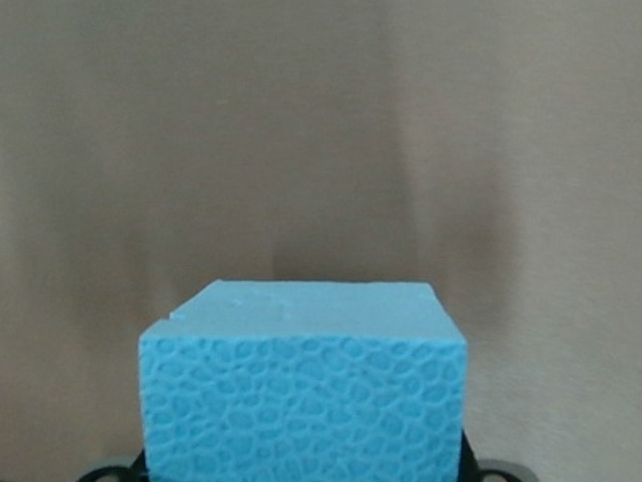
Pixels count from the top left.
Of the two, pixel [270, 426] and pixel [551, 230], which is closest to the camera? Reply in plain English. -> Checking pixel [270, 426] against pixel [551, 230], the one with less depth is pixel [270, 426].
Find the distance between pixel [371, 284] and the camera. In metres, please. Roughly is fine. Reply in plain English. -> The distance between the lens and pixel [371, 284] is 0.17 meters.
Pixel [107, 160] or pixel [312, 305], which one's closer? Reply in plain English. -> Weighing pixel [312, 305] against pixel [107, 160] for camera distance, the nearer is pixel [312, 305].
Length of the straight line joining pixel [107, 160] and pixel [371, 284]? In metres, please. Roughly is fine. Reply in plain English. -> Going straight from pixel [107, 160] to pixel [371, 284] covers 0.08 meters.
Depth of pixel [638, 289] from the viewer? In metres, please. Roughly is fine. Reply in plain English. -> The distance between the camera and pixel [638, 289] comes out to 0.17 meters.
